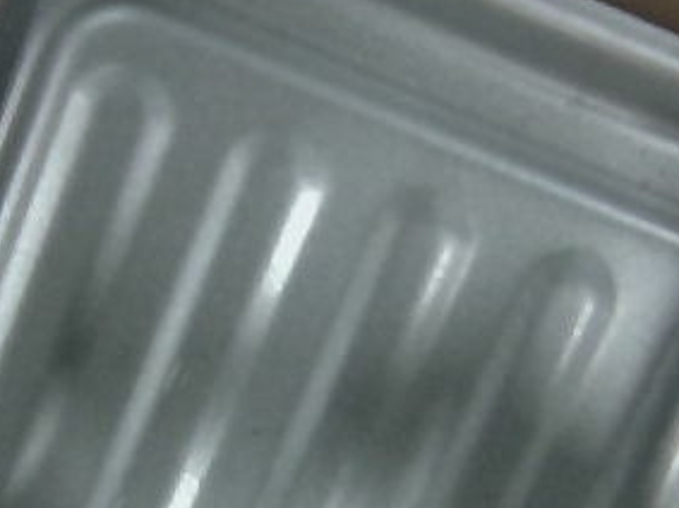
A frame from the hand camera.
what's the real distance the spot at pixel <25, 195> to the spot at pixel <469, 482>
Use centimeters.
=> About 6.7 centimeters
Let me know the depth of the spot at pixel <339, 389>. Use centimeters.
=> About 14.3 centimeters
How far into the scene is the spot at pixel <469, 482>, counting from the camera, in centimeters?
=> About 14.5 centimeters
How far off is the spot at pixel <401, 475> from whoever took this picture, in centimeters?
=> About 14.4 centimeters
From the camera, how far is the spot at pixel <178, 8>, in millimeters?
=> About 135 millimeters
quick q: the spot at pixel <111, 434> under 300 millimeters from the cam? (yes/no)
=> Yes
